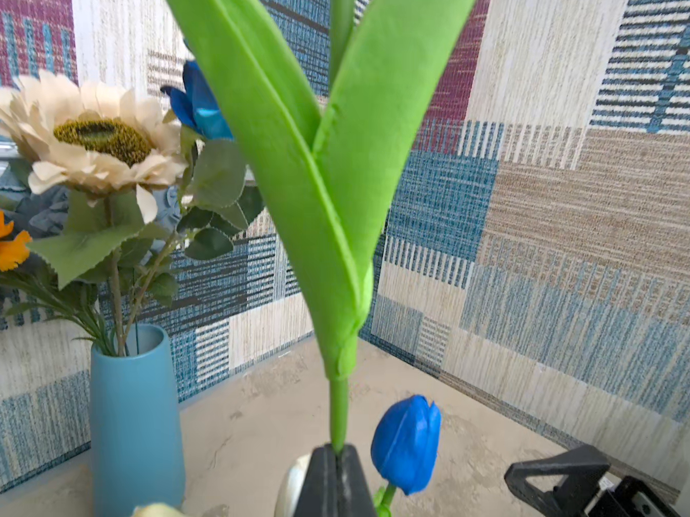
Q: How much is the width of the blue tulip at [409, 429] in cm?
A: 3.1 cm.
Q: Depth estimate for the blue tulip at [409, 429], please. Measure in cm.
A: 17.0 cm.
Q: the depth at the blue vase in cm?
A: 35.8 cm.
